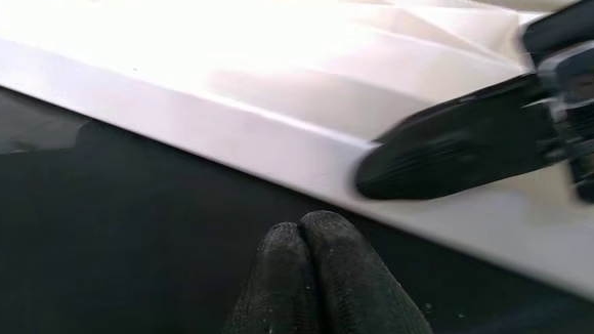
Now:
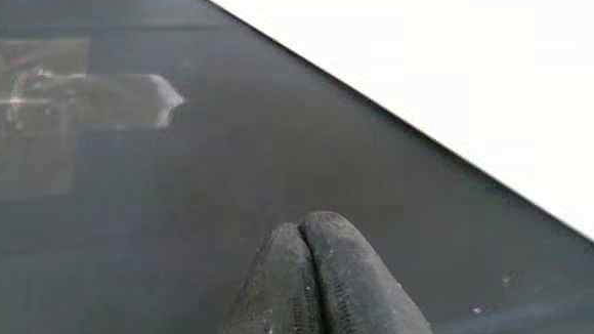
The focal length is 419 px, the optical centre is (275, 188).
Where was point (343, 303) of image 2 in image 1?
on the gripper
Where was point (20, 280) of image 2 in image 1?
out of view
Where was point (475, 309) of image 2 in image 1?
out of view
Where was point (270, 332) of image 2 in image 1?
on the gripper
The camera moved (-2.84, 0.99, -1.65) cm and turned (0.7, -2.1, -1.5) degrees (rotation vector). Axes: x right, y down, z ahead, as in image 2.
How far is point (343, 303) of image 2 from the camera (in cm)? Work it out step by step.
Match in image 1: it moves with the camera, so can't triangulate
Estimated depth ≈ 6.1 cm
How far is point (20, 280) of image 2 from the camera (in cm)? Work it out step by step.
Match in image 1: out of view, so can't triangulate
Estimated depth ≈ 15.1 cm
